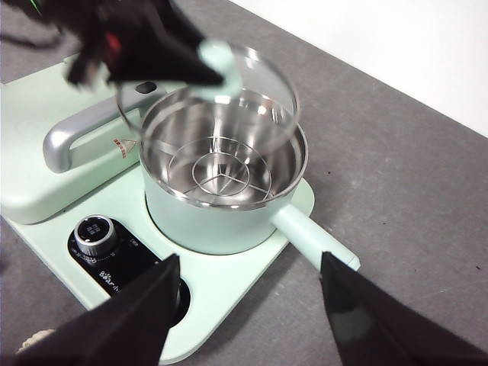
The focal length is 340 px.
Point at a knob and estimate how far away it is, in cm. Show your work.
Pixel: (95, 236)
Endpoints: (89, 215), (100, 254)
Size in the image = √((100 - 89)² + (254 - 215)²) = 41 px
Physical size ≈ 3.7 cm
Depth = focal length · physical size / size in the image = 340 · 3.7 / 41 = 30.7 cm
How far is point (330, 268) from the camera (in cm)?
10.6
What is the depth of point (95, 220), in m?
0.317
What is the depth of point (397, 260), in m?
0.434
